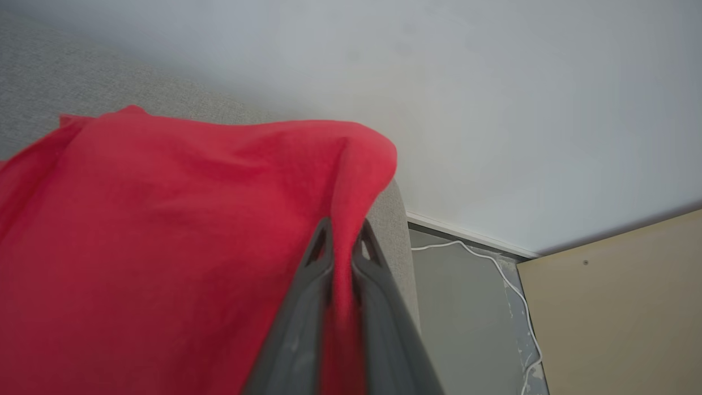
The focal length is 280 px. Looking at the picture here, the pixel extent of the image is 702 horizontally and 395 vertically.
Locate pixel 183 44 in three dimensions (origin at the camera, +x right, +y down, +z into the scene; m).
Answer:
(-0.241, -0.220, 0.392)

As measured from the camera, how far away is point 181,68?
0.42 metres

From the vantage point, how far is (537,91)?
0.46 meters

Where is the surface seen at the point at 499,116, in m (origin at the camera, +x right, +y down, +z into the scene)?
(0.271, -0.148, 0.502)

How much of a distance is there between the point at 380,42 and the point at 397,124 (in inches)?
6.88

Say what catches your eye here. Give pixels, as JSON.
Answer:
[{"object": "beige panel", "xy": [624, 309]}]

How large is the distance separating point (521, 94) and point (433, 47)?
18.4 cm

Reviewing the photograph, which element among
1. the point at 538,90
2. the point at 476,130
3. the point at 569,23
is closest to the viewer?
the point at 569,23

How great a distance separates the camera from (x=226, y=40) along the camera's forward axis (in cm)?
38.8

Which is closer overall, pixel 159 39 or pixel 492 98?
pixel 159 39

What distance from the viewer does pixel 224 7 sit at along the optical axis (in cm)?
34.3

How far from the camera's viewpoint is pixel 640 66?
0.39m

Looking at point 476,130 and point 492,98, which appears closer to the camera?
point 492,98

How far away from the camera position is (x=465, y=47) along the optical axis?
1.310 ft

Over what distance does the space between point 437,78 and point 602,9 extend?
22.2 centimetres

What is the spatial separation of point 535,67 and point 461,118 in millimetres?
136

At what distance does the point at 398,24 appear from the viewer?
0.37 meters

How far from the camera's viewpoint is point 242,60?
1.359 ft
